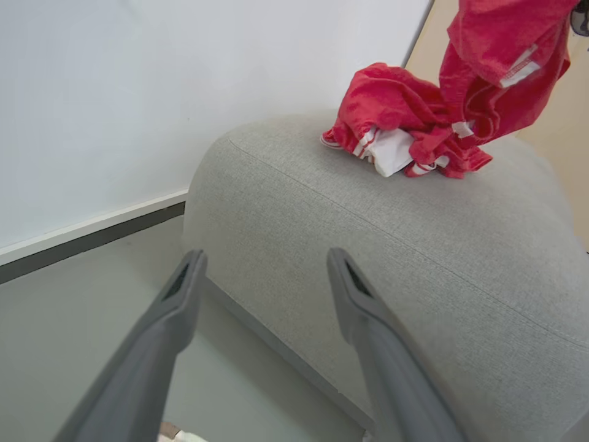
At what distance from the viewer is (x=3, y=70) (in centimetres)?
33.4

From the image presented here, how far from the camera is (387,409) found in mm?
64

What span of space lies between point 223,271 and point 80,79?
0.363 meters

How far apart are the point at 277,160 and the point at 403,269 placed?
0.662 feet

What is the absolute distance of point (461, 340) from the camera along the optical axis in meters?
0.303

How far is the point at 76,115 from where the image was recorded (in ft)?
1.437

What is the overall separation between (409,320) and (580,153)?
4.306 feet

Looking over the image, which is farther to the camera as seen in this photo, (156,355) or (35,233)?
(35,233)

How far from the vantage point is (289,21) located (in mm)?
728

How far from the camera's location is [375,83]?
1.209 ft

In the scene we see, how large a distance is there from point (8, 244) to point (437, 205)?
2.129ft

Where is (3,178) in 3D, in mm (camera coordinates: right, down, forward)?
(-431, -65, 389)

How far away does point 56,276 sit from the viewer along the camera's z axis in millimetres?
499

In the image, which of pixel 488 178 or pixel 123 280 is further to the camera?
pixel 123 280

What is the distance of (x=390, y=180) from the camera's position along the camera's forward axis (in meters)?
0.389

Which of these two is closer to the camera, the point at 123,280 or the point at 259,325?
the point at 259,325

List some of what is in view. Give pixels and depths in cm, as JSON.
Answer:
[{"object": "wall", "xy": [19, 93], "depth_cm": 36.1}]

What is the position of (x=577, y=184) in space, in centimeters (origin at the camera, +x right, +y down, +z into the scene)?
(102.6, -13.2, 115.9)
